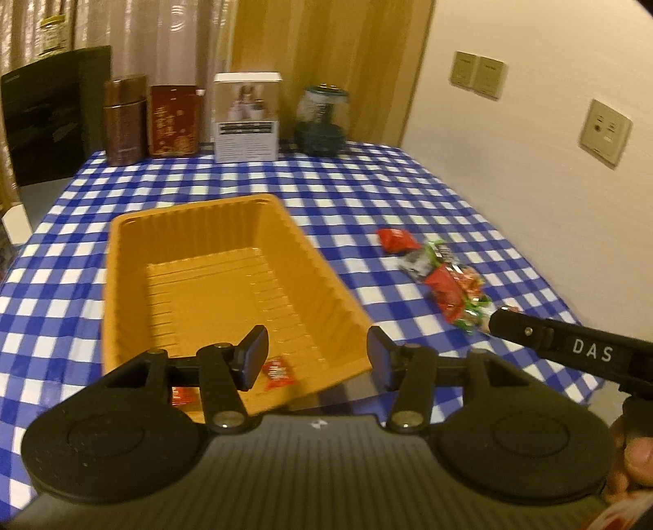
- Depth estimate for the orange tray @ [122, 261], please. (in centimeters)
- 27.2 cm.
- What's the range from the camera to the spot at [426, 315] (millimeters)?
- 348 mm.
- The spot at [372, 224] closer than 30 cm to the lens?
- No.
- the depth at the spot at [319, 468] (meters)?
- 0.047 m.
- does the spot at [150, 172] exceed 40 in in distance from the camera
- No.
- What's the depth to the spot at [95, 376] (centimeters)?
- 21.4 cm.
